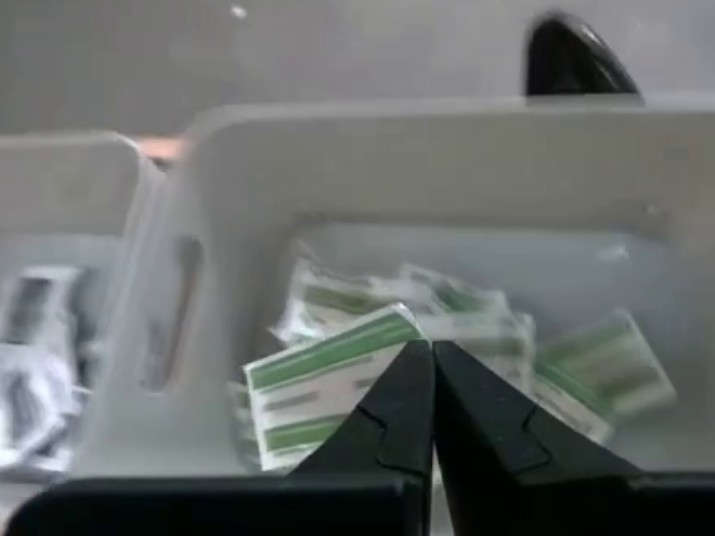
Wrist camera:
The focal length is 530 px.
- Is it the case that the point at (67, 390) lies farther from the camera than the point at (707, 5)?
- nope
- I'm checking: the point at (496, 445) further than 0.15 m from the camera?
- nope
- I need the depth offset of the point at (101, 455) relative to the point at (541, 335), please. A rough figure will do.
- approx. -0.04 m
